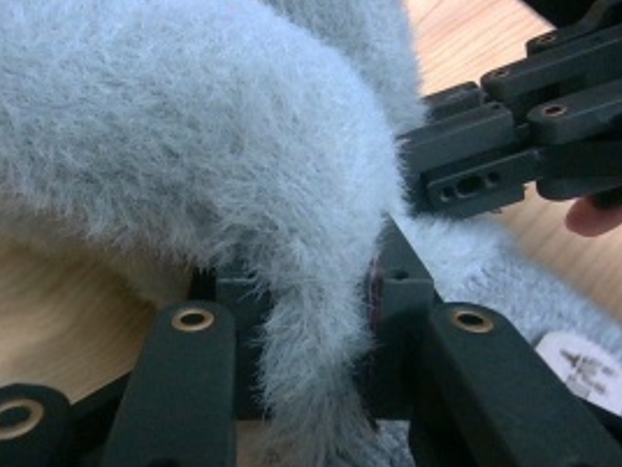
pixel [66, 177]/pixel [437, 180] closer to camera	Pixel [66, 177]
farther from lens, pixel [555, 59] or pixel [537, 203]	Pixel [537, 203]
pixel [158, 238] distance to camera	8.1 cm
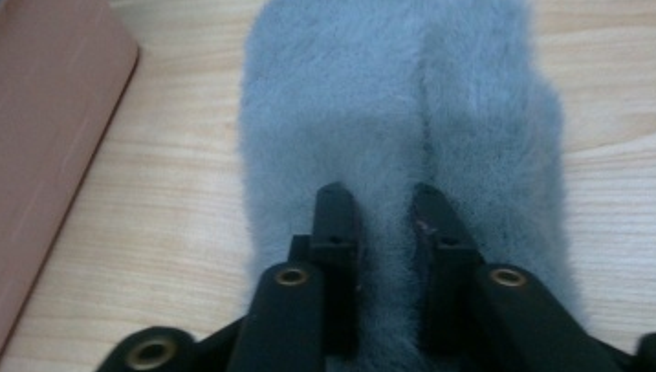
pixel [530, 224]/pixel [246, 11] closer to camera	Pixel [530, 224]
farther from lens, pixel [574, 101] or pixel [422, 206]	Pixel [574, 101]
pixel [576, 261] distance to camera	13.4 cm
